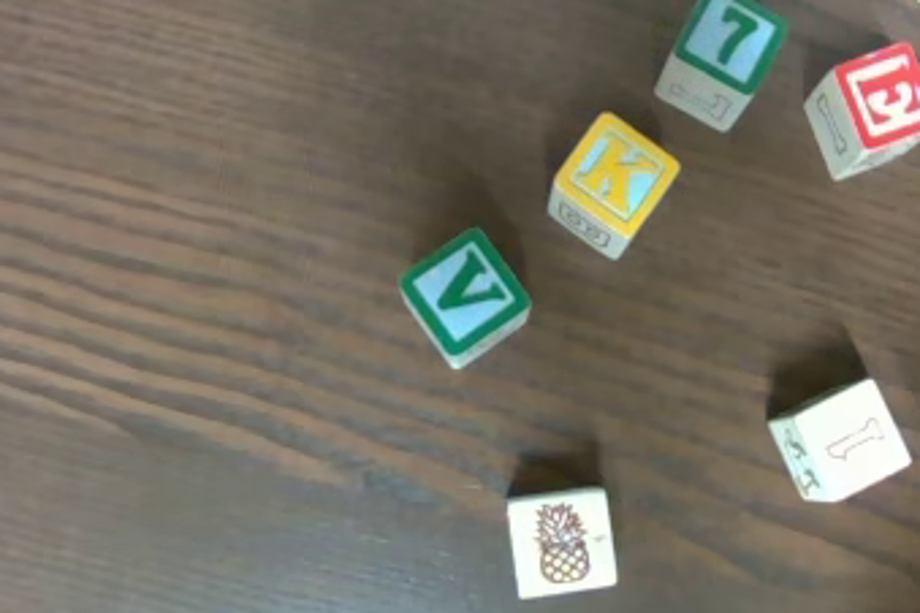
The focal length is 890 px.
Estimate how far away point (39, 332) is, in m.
0.284
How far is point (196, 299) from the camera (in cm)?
29.0
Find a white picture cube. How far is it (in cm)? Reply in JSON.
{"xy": [839, 438], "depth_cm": 27.7}
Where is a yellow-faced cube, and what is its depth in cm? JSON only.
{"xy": [614, 177], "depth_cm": 27.5}
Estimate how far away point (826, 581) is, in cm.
30.6
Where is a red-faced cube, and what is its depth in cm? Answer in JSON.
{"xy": [869, 107], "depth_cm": 28.6}
